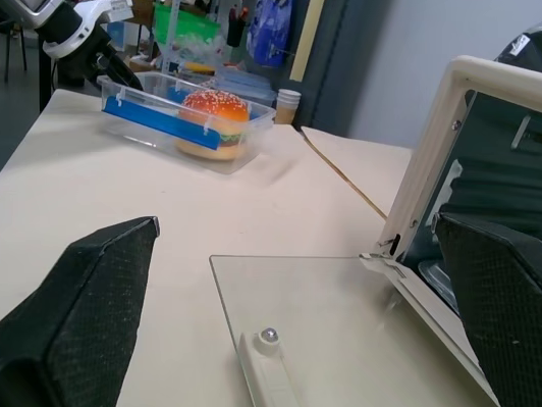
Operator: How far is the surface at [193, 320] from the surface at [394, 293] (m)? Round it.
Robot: 0.17 m
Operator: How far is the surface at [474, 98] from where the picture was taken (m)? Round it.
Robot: 0.28 m
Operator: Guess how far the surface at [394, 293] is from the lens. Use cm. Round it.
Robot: 34 cm
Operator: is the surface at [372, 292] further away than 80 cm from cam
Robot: no
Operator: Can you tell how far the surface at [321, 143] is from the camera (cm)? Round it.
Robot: 73 cm
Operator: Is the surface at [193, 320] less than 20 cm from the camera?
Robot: no
